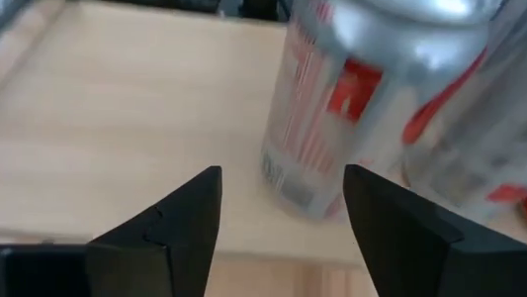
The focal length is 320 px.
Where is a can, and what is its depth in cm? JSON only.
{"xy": [395, 2], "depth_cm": 9.8}
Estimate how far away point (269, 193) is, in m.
0.184
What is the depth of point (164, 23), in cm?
26.3
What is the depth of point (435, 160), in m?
0.182
